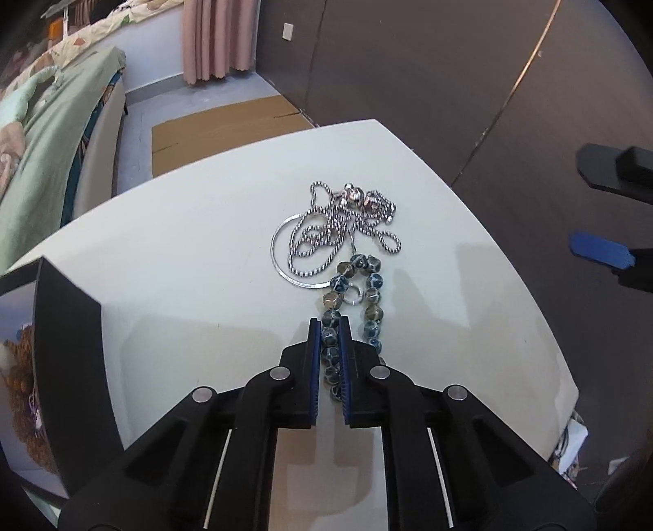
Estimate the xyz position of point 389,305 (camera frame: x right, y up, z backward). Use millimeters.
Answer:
(38, -26, -145)

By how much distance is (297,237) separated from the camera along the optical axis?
15.7 cm

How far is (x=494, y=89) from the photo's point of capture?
34.2cm

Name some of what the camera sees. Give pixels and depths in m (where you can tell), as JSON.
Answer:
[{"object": "beaded bracelet", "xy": [359, 294]}, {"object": "white desk", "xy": [163, 266], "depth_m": 0.130}]

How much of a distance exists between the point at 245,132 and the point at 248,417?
3.494 ft

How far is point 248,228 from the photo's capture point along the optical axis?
0.504 feet

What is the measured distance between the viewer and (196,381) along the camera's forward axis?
4.14 inches

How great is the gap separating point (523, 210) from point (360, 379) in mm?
555

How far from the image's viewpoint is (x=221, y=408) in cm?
6.5

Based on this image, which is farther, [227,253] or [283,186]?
[283,186]

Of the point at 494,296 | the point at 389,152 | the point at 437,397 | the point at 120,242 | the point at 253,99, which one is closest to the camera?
the point at 437,397

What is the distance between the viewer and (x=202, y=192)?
161 millimetres

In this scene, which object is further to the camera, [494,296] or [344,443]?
[494,296]

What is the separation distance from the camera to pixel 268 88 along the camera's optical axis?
3.718ft

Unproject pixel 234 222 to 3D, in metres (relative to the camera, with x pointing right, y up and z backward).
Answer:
(-0.059, 0.026, -0.154)

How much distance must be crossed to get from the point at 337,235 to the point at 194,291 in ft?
0.313

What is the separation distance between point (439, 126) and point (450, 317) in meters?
0.561

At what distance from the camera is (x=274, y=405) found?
6.6cm
